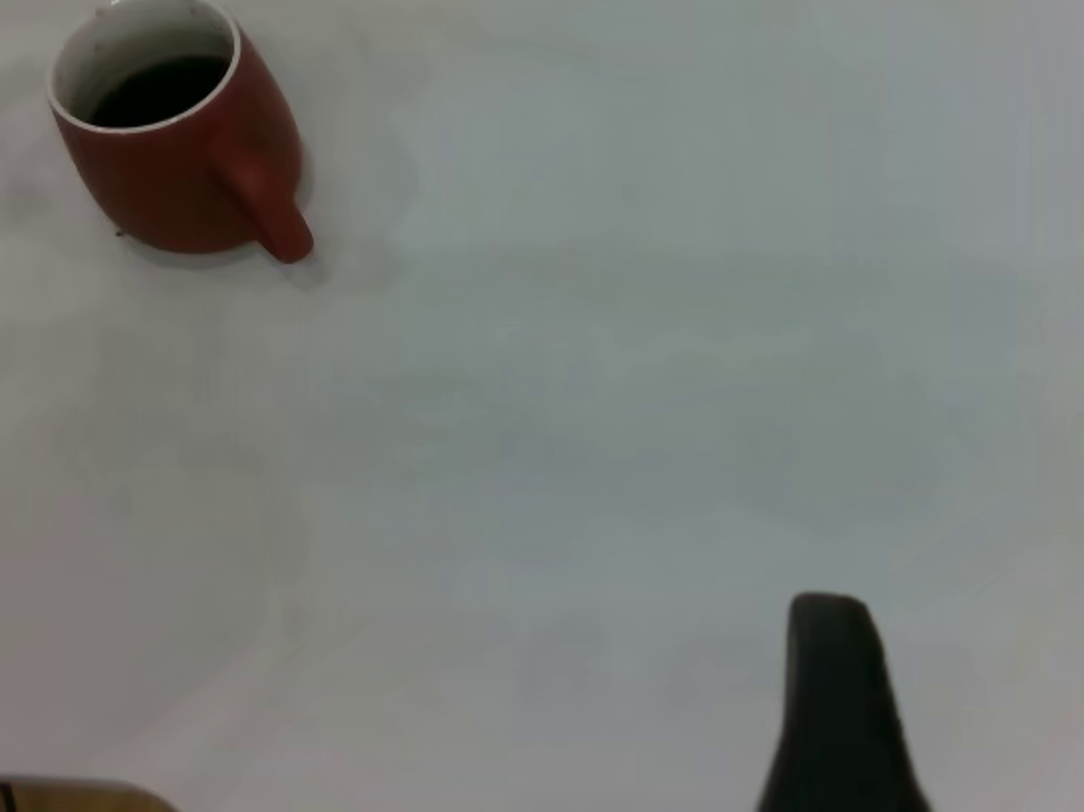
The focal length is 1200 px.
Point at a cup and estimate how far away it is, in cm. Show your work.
Pixel: (201, 177)
Edges: (88, 189), (281, 92)
Size in the image = sqrt((281 - 88)**2 + (189 - 92)**2) = 216 px
Real size ~ 8.7 cm
Distance = focal length * real size / size in the image = 1200 * 8.7 / 216 = 48.3 cm
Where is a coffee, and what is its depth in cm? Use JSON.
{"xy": [161, 92], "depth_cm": 49.1}
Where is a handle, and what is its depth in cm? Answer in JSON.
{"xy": [267, 205], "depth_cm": 49.4}
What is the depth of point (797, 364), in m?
0.53
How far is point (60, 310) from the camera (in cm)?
54.1
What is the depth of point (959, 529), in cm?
49.3
